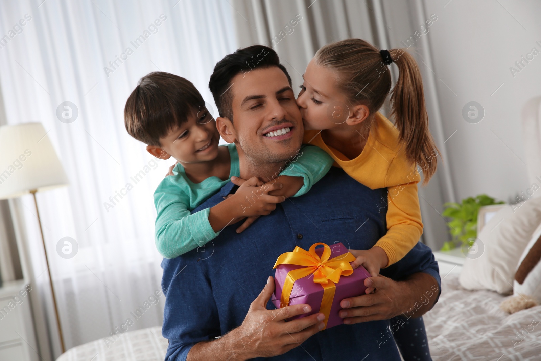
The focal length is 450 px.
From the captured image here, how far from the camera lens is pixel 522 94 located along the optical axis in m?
2.40

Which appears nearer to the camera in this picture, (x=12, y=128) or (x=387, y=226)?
(x=387, y=226)

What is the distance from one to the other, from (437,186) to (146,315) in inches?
91.8

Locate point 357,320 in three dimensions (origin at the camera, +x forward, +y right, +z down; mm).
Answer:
(824, 160, 257)

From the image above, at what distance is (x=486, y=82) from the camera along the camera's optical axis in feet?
8.73

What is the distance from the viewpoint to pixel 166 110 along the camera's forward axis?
115 cm

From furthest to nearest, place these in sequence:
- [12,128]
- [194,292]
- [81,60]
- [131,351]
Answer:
[81,60] > [12,128] > [131,351] > [194,292]

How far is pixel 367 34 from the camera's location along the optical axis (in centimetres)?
335

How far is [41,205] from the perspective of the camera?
3008 mm

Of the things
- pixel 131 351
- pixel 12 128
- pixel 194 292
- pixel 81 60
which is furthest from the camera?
pixel 81 60

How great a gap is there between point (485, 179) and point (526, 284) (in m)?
1.38

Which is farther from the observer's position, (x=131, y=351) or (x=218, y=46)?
(x=218, y=46)

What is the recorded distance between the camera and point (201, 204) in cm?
108

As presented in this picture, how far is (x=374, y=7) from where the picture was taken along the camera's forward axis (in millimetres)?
3312

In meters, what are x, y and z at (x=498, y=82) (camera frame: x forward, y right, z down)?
(2.55, 1.30, -0.56)

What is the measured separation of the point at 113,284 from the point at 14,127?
4.05ft

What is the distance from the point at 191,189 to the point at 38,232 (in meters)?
2.38

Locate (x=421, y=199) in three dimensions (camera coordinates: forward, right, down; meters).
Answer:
(3.34, 1.12, 0.14)

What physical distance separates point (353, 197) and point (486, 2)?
209 cm

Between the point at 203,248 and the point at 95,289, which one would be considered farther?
the point at 95,289

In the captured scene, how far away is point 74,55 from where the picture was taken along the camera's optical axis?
3.04 metres

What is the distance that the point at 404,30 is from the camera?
3297mm

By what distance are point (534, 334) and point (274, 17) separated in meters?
2.58
